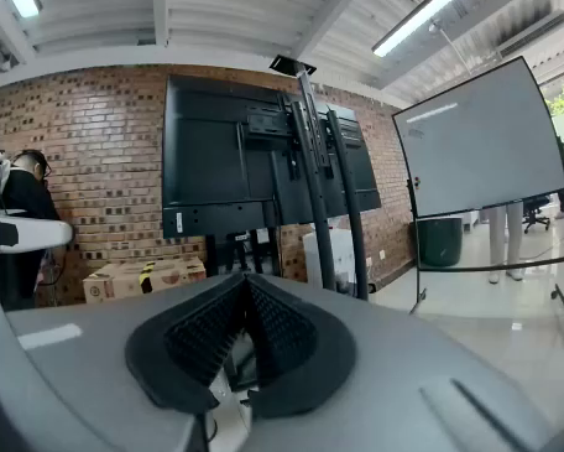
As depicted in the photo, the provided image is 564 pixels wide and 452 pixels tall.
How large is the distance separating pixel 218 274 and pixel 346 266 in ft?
2.780

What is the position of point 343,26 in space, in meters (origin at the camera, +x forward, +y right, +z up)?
(1.278, 0.770, 2.025)

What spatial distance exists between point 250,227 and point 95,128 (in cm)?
136.2

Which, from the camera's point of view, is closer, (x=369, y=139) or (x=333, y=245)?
(x=333, y=245)

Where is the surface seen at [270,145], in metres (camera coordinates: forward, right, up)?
(0.692, -0.041, 0.316)

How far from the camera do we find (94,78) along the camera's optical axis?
71.0 cm

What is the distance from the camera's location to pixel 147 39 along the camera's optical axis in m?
0.881

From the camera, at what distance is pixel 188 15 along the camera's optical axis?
82.8 cm

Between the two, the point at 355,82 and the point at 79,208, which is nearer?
the point at 79,208

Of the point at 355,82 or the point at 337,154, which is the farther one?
the point at 355,82

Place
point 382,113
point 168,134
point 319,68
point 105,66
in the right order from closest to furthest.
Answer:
point 168,134 < point 105,66 < point 319,68 < point 382,113

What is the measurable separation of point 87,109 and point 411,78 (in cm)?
423.4

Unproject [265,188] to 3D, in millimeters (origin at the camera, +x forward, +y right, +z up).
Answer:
(689, -61, 138)

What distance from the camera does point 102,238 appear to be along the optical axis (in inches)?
34.96

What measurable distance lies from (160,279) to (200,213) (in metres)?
0.443

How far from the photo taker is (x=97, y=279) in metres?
0.610

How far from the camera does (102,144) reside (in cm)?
83.5

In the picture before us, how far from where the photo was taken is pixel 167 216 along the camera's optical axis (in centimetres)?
50.8

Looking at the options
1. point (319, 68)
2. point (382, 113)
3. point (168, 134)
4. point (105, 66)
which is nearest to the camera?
point (168, 134)

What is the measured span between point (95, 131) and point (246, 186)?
1262mm

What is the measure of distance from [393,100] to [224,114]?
3.255 m

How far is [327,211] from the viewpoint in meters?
0.821

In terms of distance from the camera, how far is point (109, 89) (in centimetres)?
79.3
